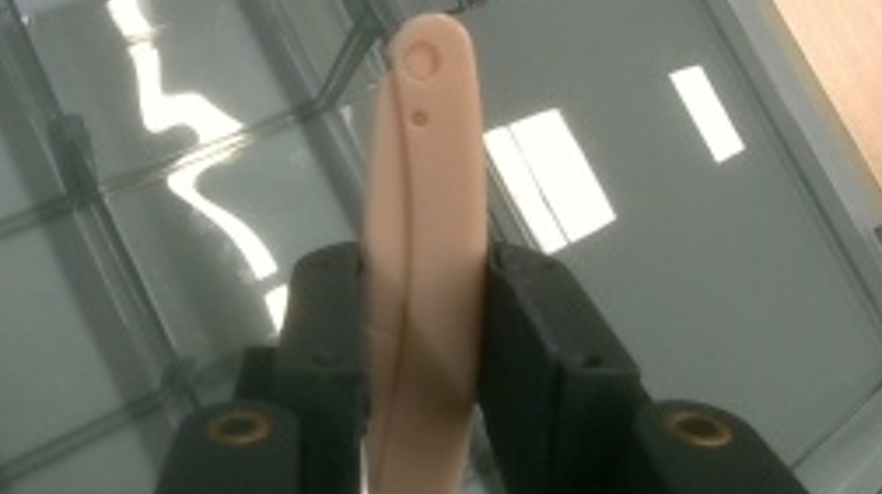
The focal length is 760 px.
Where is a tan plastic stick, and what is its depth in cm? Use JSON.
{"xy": [428, 183], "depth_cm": 8.2}
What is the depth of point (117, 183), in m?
0.172
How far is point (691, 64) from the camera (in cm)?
21.8
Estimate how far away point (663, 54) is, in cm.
21.6
